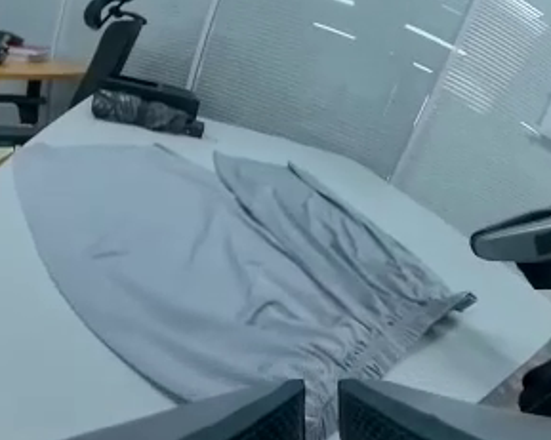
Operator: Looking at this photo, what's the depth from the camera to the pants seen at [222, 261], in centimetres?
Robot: About 27.6 cm
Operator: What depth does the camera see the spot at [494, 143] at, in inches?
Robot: About 42.6 in
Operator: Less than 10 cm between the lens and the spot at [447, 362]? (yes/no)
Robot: No
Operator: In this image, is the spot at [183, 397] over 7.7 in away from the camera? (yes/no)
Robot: No
